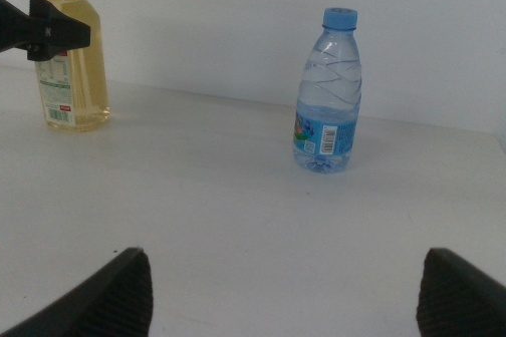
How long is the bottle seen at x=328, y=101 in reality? 0.169 m
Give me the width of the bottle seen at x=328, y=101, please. 0.062 m
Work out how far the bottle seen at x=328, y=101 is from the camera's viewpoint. 0.455 m
